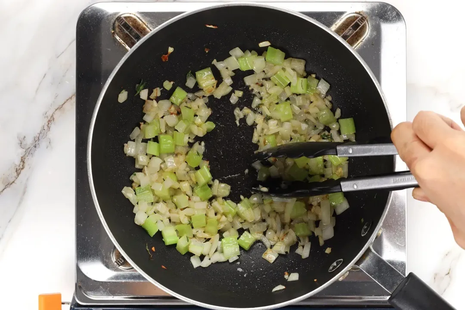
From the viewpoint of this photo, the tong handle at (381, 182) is 41.2 cm away.
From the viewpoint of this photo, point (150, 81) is 55.5 cm away.
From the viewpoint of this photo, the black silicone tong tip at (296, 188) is 52.6 cm away.
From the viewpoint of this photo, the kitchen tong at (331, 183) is 46.7 cm away.
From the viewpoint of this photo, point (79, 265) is 55.2 cm away.
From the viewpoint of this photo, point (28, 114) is 59.8 cm away.
